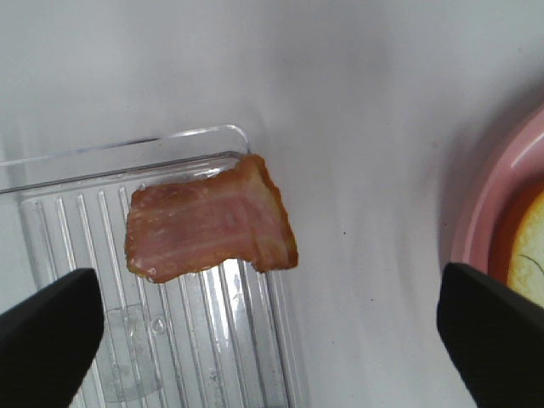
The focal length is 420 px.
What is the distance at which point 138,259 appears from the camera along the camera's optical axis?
21.9cm

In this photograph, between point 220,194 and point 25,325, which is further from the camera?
point 220,194

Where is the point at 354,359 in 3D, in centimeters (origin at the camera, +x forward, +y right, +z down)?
(23.2, 4.7, 9.6)

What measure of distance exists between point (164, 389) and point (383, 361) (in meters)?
0.12

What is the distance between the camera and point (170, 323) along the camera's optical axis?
229 millimetres

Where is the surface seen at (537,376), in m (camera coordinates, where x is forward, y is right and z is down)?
(0.082, 0.052, 0.037)

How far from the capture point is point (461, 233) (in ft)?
0.68

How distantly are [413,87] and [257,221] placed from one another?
0.12 meters

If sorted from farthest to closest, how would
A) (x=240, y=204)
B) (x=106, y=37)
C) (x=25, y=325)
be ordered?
(x=106, y=37)
(x=240, y=204)
(x=25, y=325)

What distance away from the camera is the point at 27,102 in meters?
0.22

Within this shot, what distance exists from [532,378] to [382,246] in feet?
0.48

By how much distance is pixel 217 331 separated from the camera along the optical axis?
0.753 feet

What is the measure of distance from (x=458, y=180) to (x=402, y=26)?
8.7 cm

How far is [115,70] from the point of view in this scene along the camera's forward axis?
0.22 meters

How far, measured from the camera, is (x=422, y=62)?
0.731ft

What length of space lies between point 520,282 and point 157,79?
20.9 centimetres

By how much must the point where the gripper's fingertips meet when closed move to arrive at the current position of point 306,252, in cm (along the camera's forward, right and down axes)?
(10.7, 2.0, 0.5)

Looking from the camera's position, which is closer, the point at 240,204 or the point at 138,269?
the point at 240,204

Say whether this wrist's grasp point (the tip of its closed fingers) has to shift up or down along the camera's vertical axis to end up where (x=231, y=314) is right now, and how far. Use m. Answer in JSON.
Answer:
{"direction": "down", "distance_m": 0.039}

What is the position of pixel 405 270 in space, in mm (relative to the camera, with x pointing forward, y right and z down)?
(230, 74, 46)

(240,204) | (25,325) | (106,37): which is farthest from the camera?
(106,37)

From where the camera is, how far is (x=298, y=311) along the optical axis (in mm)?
230

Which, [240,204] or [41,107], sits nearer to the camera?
[240,204]

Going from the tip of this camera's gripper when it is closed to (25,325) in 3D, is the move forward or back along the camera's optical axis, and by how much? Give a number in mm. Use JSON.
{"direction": "back", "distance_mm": 34}

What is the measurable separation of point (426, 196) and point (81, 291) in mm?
180

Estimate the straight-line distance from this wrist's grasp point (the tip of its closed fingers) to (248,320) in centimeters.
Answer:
11.7

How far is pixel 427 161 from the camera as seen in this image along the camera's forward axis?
0.742ft
